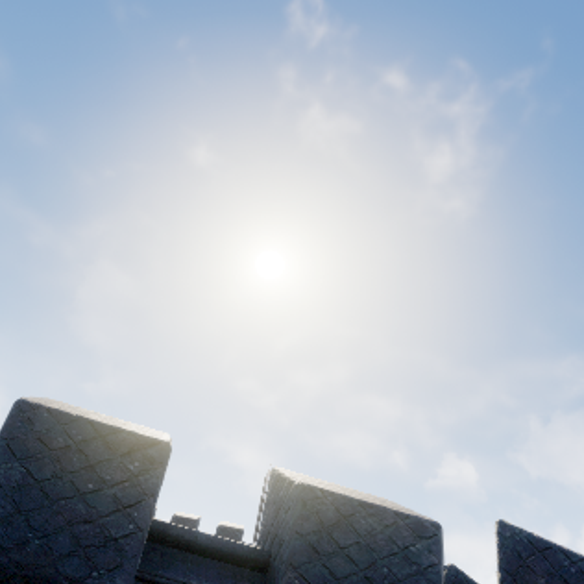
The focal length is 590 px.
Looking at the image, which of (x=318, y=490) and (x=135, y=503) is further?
(x=318, y=490)

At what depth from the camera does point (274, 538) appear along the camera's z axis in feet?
17.5

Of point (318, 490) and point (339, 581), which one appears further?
point (318, 490)

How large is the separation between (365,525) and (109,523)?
2130 mm

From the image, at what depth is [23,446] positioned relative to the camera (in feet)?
15.0

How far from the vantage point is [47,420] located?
4739 mm

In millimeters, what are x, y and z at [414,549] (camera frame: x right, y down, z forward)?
(1022, 2207, 5162)

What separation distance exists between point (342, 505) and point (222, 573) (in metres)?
1.18

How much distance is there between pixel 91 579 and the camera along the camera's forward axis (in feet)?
13.9

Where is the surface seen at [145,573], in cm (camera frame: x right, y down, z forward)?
(-121, 230, 476)

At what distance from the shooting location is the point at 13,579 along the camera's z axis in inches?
163

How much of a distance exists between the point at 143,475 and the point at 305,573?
4.98 ft

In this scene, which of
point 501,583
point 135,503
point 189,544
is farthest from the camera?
point 501,583

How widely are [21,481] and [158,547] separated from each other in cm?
133

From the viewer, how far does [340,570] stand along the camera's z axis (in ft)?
16.0

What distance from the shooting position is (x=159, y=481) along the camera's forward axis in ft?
15.7

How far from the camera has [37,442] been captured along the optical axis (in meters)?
4.63

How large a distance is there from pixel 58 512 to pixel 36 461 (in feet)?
1.46

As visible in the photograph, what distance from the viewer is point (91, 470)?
15.2 ft

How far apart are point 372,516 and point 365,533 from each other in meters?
0.16

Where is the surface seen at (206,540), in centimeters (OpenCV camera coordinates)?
(-77, 218, 515)

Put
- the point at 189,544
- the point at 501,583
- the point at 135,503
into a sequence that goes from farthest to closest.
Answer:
1. the point at 501,583
2. the point at 189,544
3. the point at 135,503

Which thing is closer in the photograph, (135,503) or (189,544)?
(135,503)
